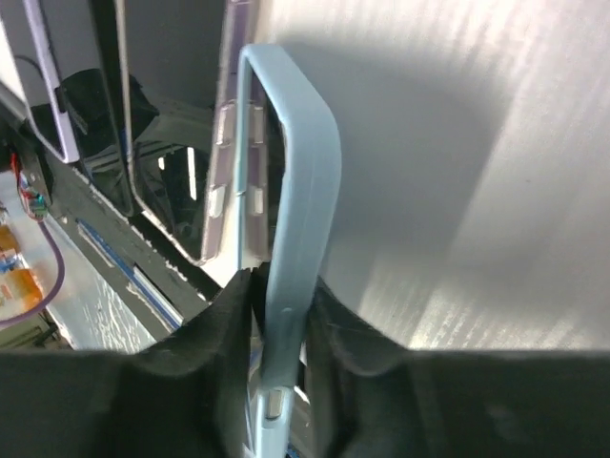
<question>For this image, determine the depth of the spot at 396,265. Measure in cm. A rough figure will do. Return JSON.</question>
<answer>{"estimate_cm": 13}</answer>
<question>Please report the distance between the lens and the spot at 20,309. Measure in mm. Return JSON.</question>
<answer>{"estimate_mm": 732}</answer>
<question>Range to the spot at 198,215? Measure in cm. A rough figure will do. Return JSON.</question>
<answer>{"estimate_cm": 19}</answer>
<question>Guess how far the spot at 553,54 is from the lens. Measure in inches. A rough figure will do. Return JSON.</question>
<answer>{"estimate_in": 3}</answer>
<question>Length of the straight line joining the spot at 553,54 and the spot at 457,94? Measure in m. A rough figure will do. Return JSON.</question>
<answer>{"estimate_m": 0.02}</answer>
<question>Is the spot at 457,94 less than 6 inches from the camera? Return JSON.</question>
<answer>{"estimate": true}</answer>
